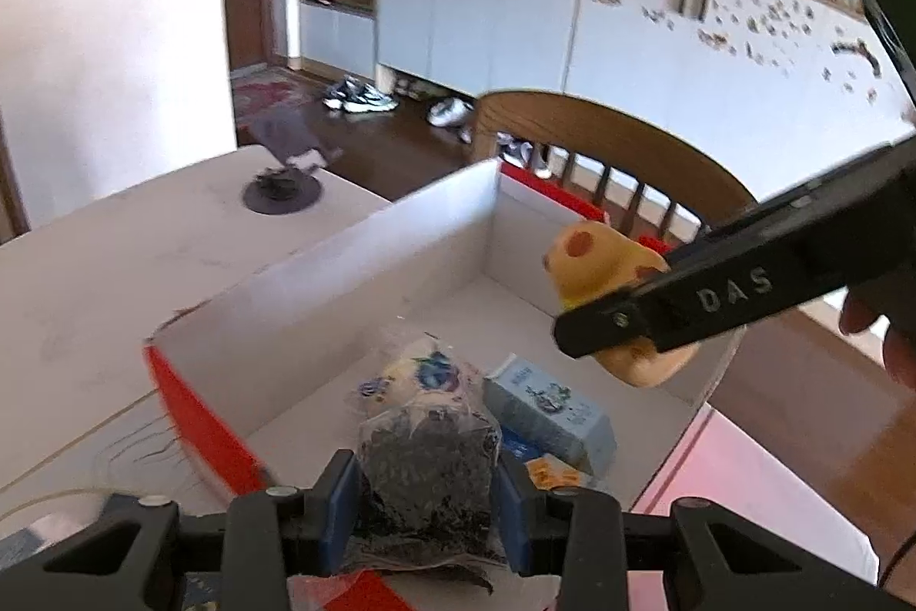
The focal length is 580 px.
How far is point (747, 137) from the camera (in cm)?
157.0
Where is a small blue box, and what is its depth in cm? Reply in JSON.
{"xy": [526, 398], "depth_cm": 34.4}
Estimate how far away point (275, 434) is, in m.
0.350
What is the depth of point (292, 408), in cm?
36.6
